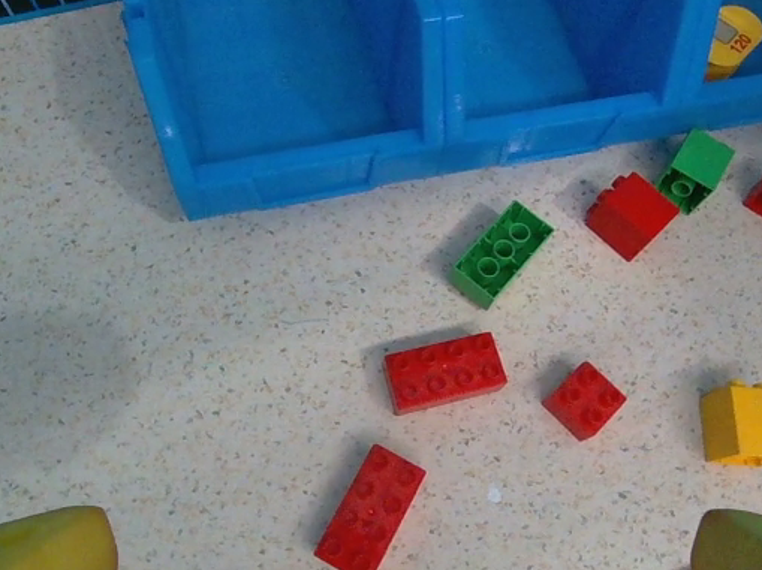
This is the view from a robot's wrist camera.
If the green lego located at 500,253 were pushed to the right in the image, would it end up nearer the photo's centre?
no

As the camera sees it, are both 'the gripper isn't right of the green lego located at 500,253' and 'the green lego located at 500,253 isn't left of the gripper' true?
yes

